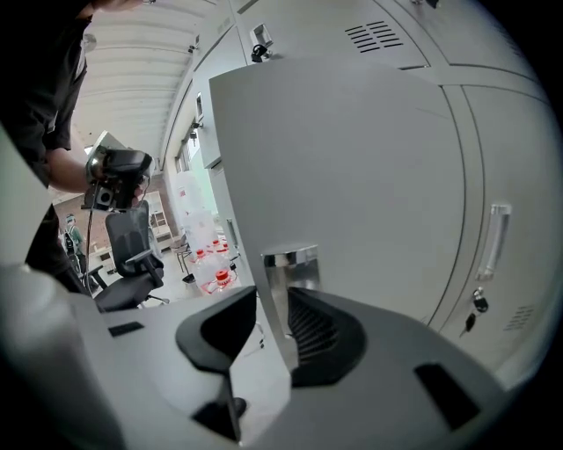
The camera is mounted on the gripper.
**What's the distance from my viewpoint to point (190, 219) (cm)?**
About 131.1 cm.

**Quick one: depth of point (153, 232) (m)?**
About 2.962 m.

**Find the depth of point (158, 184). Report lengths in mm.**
About 3131 mm.

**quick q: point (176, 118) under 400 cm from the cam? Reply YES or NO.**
YES.

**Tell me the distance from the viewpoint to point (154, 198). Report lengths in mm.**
About 3045 mm.

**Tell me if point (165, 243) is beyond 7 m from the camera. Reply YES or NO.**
NO.

